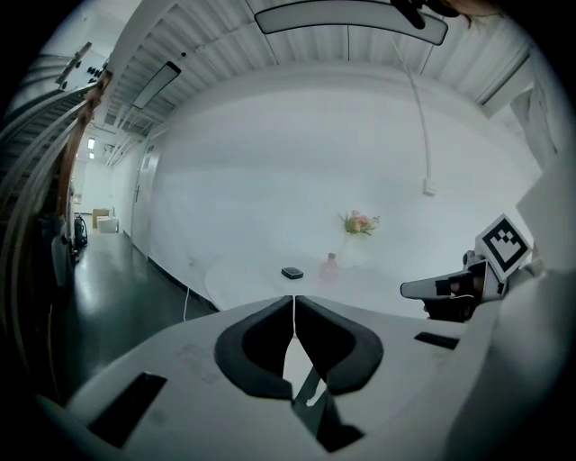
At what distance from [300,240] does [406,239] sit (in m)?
0.638

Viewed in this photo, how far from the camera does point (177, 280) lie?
1212 millimetres

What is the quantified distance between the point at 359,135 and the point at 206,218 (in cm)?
129.8

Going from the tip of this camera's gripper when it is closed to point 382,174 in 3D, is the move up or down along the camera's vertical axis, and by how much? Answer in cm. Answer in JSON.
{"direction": "up", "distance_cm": 38.4}

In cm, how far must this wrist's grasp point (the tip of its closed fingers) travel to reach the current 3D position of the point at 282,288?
31.3

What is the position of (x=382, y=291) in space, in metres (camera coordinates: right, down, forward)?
(0.371, 0.248, 0.460)

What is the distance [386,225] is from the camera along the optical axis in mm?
684

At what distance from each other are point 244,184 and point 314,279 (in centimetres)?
80.3

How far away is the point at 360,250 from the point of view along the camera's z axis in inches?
28.63

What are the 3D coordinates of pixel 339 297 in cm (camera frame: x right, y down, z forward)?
(15.5, 21.2, 38.6)

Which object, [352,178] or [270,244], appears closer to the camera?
[352,178]

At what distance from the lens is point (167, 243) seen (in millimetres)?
1252

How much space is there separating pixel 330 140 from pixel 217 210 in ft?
3.180

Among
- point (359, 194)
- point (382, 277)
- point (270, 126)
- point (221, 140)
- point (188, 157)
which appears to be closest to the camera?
point (382, 277)

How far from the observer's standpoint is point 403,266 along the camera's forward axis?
65.2 cm

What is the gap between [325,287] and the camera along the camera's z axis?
446 mm

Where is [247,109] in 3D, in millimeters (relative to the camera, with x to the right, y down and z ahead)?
(-379, -1067, 940)

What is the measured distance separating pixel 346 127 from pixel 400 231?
73.9cm

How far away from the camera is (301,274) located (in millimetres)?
494

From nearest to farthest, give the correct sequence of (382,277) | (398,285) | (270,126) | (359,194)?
(398,285), (382,277), (359,194), (270,126)

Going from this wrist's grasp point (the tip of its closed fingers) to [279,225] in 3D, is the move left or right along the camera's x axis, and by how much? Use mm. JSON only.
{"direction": "left", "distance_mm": 75}

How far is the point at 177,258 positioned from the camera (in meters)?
1.195

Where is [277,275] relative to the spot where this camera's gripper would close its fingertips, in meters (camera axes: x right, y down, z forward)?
(-0.053, 0.113, 0.376)

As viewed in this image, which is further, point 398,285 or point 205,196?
point 205,196

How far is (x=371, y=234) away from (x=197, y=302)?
5.182 ft

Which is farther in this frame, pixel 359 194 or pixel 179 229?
pixel 179 229

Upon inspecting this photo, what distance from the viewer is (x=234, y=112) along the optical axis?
0.979 metres
